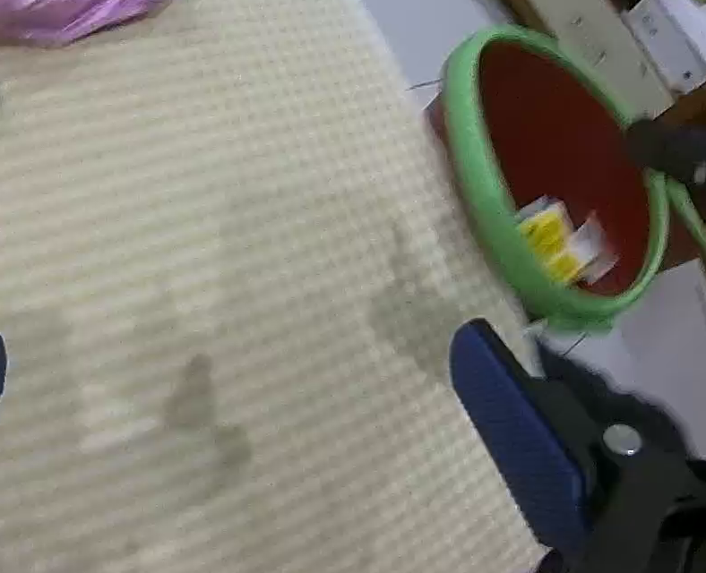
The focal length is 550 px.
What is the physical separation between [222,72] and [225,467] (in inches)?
8.66

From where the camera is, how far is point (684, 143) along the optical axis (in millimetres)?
169

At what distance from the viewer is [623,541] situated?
0.062 m

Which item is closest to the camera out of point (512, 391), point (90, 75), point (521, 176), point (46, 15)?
point (512, 391)

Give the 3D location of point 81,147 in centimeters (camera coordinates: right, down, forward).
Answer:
(-13.7, -6.8, 24.9)

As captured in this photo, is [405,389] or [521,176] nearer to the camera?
[405,389]

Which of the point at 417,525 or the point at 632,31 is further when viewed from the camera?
the point at 632,31

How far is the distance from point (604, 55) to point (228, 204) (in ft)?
3.687

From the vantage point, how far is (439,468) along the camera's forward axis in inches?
11.74

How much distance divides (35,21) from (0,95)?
1.76 inches

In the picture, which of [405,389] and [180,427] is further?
[405,389]

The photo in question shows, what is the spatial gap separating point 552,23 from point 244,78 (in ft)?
3.638

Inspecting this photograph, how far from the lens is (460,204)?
13.98 inches

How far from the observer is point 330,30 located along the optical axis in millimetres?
347

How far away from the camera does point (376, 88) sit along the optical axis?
0.351 m

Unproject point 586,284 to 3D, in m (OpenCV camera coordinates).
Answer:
(0.212, 0.007, 0.470)

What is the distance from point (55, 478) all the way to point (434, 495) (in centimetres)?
19.5

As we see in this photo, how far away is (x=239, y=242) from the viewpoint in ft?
0.911

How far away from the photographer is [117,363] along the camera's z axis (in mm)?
234

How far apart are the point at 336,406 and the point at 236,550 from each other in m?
0.088

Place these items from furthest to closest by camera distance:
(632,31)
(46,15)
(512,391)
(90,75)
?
(632,31) > (90,75) > (46,15) > (512,391)

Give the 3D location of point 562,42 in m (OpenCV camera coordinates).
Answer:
(0.520, -0.535, 1.147)

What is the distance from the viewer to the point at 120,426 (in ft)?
0.748
